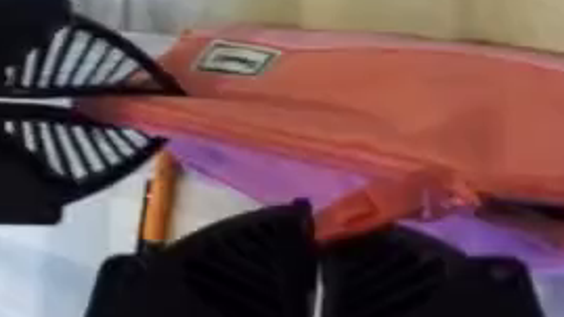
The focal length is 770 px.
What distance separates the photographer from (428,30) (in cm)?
32.3

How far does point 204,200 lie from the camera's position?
0.400m

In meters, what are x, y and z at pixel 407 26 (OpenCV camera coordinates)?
(0.054, -0.057, 0.329)

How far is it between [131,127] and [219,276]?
13.1 cm

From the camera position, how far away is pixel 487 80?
0.849 feet

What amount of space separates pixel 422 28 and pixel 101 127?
5.47 inches

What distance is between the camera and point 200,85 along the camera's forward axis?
1.049 feet

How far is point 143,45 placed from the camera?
1.352 ft

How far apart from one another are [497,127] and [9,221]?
179 millimetres

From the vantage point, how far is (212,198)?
39.7cm

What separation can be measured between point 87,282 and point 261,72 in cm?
20.8

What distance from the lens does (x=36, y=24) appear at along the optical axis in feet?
0.925

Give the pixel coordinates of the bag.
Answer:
(466,133)

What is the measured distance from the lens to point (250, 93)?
11.92 inches

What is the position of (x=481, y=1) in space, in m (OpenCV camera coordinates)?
(0.081, -0.064, 0.310)
